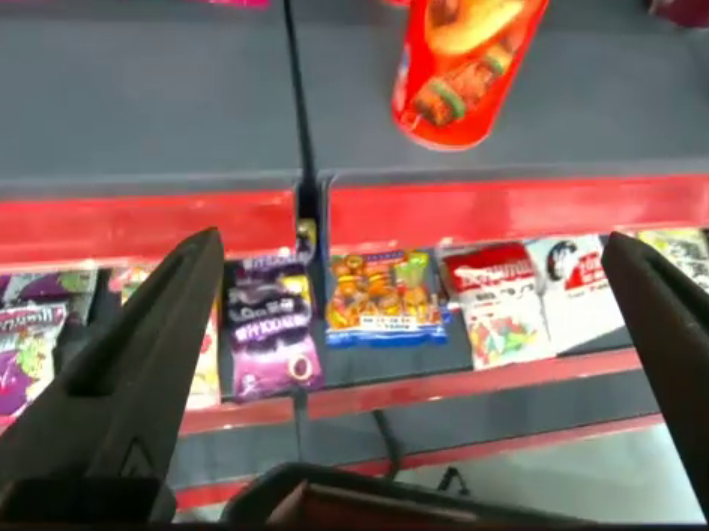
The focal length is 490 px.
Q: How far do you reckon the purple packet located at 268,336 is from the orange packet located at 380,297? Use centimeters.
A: 15.6 centimeters.
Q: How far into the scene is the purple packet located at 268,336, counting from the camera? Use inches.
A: 24.9 inches.
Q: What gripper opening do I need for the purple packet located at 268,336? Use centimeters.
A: 10.1 centimeters.
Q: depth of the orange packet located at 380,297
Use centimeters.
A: 66.2 centimeters.
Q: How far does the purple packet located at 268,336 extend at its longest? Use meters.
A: 0.151 meters.
